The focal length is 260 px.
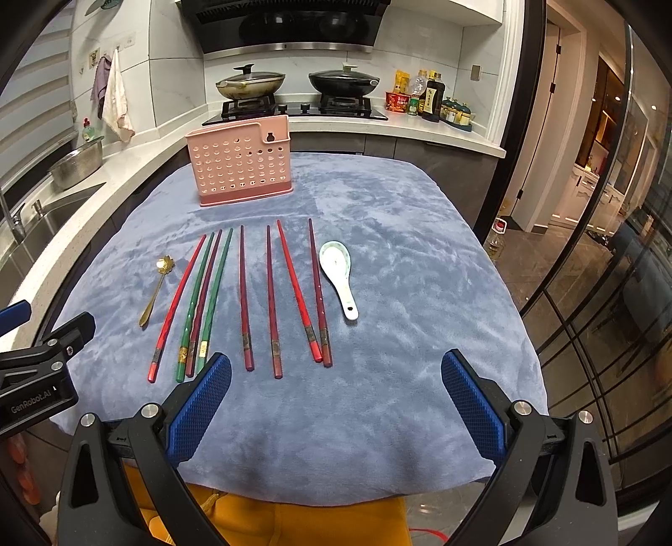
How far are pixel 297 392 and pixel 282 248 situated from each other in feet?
0.670

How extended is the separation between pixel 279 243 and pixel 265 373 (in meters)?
0.193

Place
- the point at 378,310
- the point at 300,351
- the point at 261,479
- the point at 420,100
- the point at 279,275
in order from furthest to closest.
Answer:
the point at 420,100, the point at 279,275, the point at 378,310, the point at 300,351, the point at 261,479

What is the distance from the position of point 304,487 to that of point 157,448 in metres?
0.163

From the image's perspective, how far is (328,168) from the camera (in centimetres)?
56.4

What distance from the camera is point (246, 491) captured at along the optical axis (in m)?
0.150

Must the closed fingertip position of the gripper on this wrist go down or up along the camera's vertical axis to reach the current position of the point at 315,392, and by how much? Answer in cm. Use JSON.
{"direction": "down", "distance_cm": 6.3}

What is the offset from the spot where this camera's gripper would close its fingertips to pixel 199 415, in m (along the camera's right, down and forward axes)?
(-0.052, 0.012, -0.053)

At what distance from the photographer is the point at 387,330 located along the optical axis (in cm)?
26.8

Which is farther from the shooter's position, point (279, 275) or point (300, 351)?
point (279, 275)

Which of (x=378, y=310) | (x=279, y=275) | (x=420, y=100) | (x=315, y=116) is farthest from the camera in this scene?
(x=420, y=100)

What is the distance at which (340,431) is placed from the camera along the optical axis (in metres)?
0.194

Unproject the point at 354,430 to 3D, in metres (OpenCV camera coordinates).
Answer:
(0.015, 0.126, 0.196)

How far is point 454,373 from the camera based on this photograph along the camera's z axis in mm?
97

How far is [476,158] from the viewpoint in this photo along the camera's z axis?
3.068 feet

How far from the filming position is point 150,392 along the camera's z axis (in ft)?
0.650

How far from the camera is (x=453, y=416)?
7.83 inches

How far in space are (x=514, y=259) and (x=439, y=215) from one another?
5.566 feet

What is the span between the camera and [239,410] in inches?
7.92

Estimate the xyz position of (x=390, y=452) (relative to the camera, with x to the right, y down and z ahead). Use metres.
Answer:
(0.044, 0.142, 0.180)

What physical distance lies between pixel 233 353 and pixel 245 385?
0.123 feet

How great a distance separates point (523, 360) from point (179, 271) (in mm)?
457

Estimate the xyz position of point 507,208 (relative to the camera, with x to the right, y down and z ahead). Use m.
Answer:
(1.655, -0.724, 2.080)

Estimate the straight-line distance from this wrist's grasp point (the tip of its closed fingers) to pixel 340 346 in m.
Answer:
0.128

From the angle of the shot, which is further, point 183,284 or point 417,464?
point 183,284

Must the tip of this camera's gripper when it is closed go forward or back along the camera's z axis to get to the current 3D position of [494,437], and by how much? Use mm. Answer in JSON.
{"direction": "back", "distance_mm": 70}

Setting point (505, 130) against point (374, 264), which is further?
point (505, 130)
